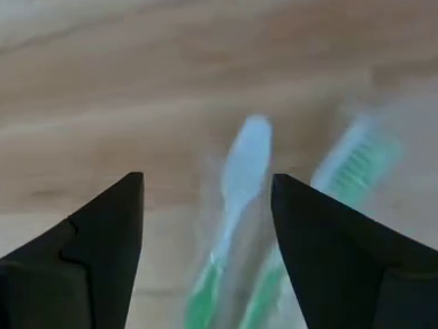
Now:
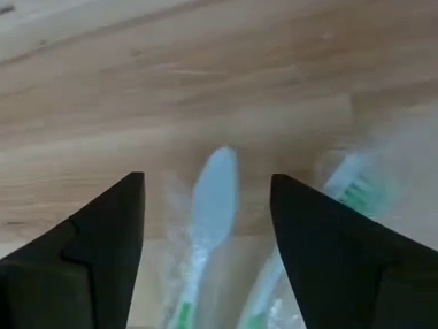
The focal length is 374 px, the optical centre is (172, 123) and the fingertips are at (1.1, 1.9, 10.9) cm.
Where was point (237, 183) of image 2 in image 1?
[270, 147]
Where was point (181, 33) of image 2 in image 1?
[213, 13]
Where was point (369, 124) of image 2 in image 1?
[378, 95]
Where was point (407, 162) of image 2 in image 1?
[410, 129]
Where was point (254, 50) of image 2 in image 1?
[279, 28]
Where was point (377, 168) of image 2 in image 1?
[383, 134]
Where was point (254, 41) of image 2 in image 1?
[279, 21]
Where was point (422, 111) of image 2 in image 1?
[429, 84]
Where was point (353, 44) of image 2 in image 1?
[368, 24]
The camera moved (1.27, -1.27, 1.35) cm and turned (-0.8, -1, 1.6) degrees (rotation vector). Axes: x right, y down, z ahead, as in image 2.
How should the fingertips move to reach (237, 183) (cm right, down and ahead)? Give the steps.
In image 1: (270, 147)
Lens distortion: small
With the camera's turn undone = (270, 147) rotated by (0.8, 1, -1.6) degrees = (277, 139)
Shift in y = 139 - 183 = -44 px
Pixels from centre = 139 - 123 = 16 px
Depth = (focal length × move down - pixels from centre × move ahead) / shift = (374 × (-1.27) - 16 × 1.35) / (-44) = (-474.98 - 21.6) / (-44) = -496.58 / (-44) = 11.3 cm
Right of the camera = (x - centre x) × depth / focal length = (237 - 172) × 11.3 / 374 = 2.0 cm
Down from the camera = (y - centre y) × depth / focal length = (183 - 123) × 11.3 / 374 = 1.8 cm
Offset = (right, down, depth) - fingertips = (2.0, 1.8, 11.3) - (1.1, 1.9, 10.9) = (0.9, -0.1, 0.4) cm
Between the fingers? yes
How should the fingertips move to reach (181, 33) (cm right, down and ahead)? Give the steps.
In image 1: (213, 13)
Lens distortion: small
With the camera's turn undone = (213, 13) rotated by (0.8, 1, -1.6) degrees = (217, 6)
Shift in x = 217 - 181 = 36 px
Pixels from centre = 217 - 172 = 45 px
Depth = (focal length × move right - pixels from centre × move ahead) / shift = (374 × 1.27 - 45 × 1.35) / 36 = (474.98 - 60.75) / 36 = 414.23 / 36 = 11.5 cm
Right of the camera = (x - centre x) × depth / focal length = (181 - 172) × 11.5 / 374 = 0.3 cm
Down from the camera = (y - centre y) × depth / focal length = (33 - 123) × 11.5 / 374 = -2.8 cm
Offset = (right, down, depth) - fingertips = (0.3, -2.8, 11.5) - (1.1, 1.9, 10.9) = (-0.8, -4.7, 0.6) cm
Between the fingers? no
